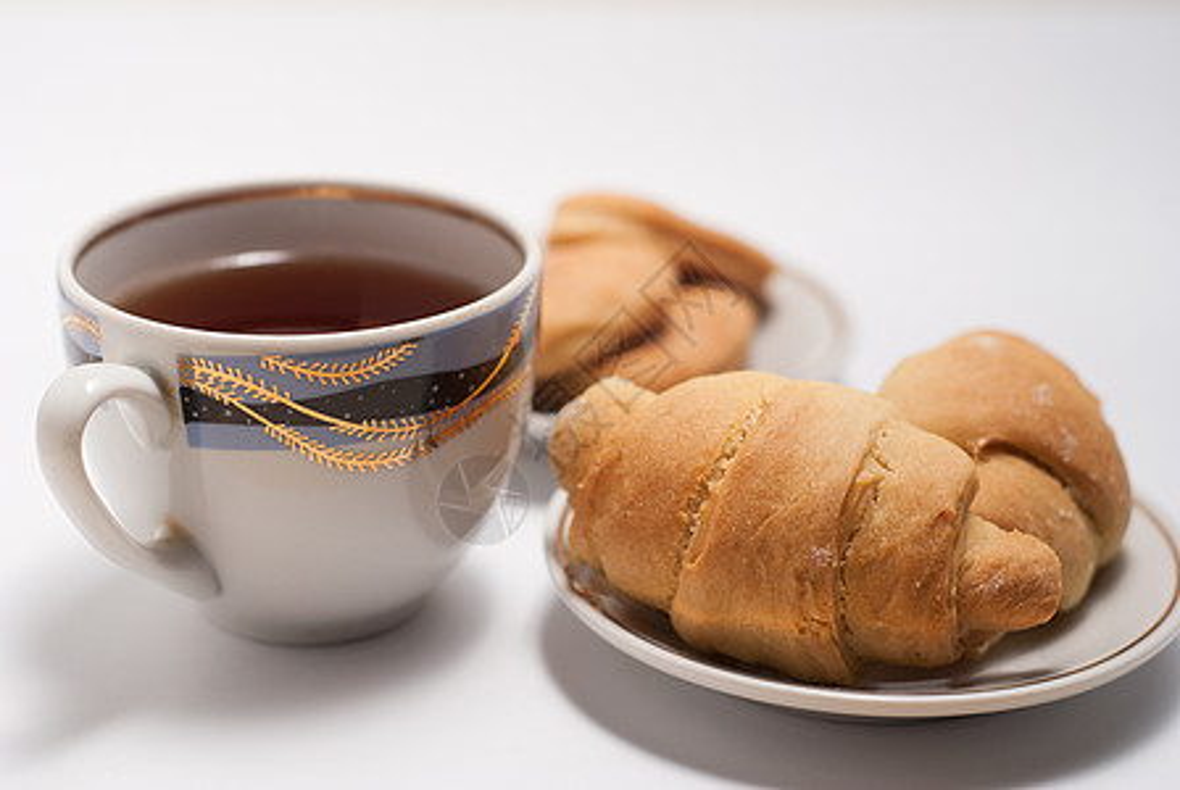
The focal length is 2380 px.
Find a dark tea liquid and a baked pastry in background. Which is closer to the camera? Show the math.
Dark tea liquid: pixel (296, 296), depth ≈ 49.2 cm
Baked pastry in background: pixel (641, 298), depth ≈ 57.7 cm
Comparison: 49.2 < 57.7
Answer: dark tea liquid
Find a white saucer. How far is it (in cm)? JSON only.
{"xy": [780, 338], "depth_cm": 59.4}
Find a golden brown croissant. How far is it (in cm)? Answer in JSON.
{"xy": [794, 525], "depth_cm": 43.7}
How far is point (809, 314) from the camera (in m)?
0.60
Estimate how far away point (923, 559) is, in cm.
43.5
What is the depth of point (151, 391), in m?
0.43
